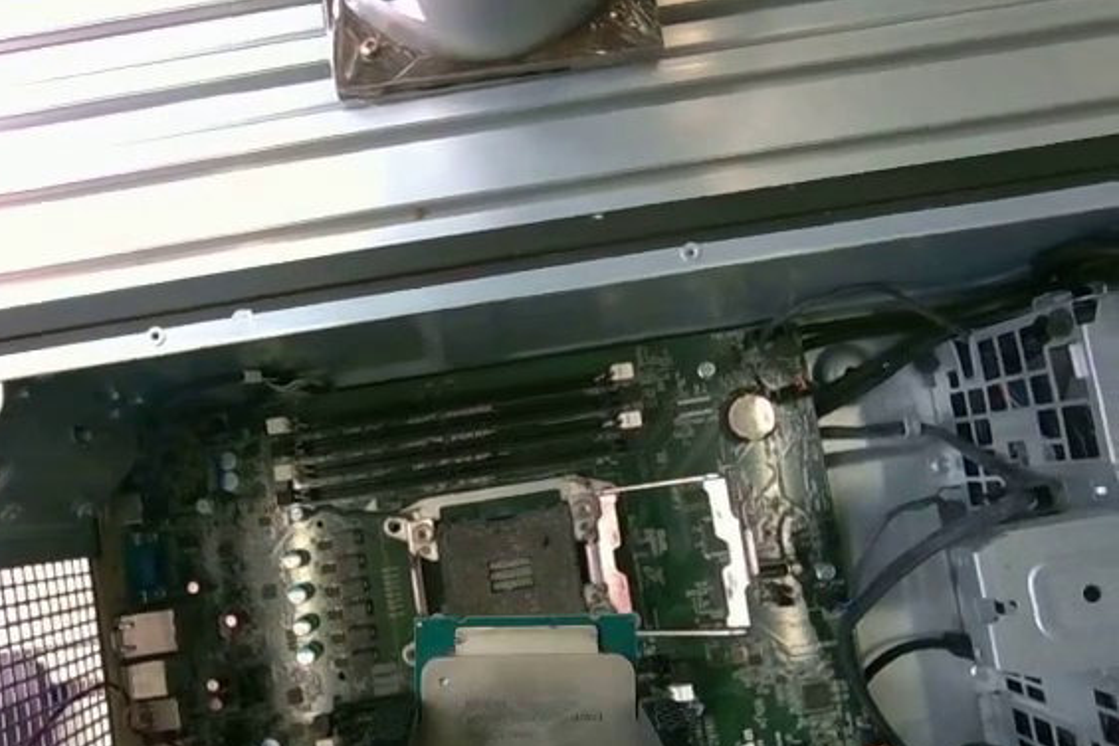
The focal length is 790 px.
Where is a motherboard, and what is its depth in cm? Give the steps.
Pixel: (298, 517)
Edges: (119, 626), (840, 568)
Size in pixels = √((840 − 119)² + (626 − 568)²) = 723 px
Actual size ≈ 30.1 cm
Depth = focal length × actual size ÷ size in pixels = 790 × 30.1 ÷ 723 = 32.9 cm
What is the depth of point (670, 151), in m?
0.375
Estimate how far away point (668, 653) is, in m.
0.336
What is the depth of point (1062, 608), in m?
0.255
